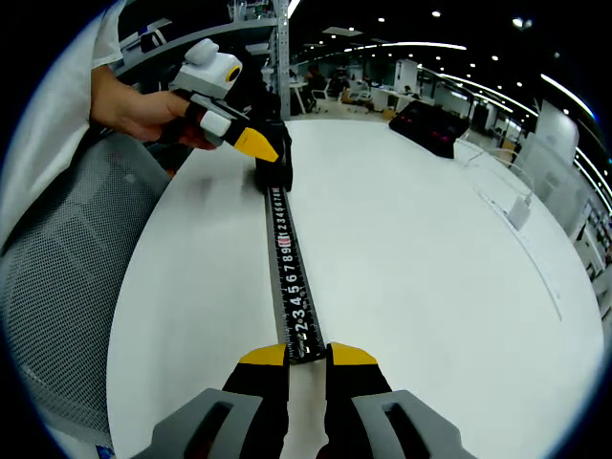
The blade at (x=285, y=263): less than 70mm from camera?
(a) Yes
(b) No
b
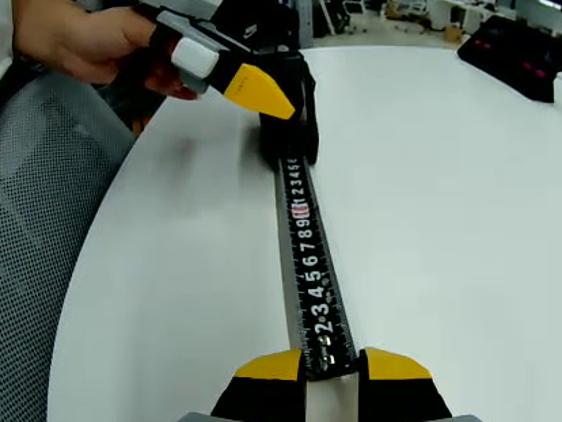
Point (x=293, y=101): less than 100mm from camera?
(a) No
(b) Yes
a
